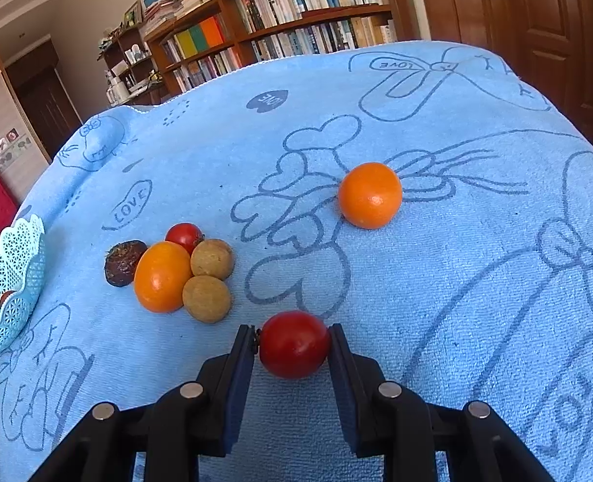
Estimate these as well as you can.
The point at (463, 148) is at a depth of 20.5 centimetres.
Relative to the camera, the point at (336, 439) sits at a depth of 10.0 centimetres.
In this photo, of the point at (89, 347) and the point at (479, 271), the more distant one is the point at (89, 347).
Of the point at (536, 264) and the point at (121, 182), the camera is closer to the point at (536, 264).
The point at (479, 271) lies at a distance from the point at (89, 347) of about 25.3 centimetres.
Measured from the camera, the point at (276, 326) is 11.0 centimetres away.
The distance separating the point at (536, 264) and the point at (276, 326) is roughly 13.9 centimetres.
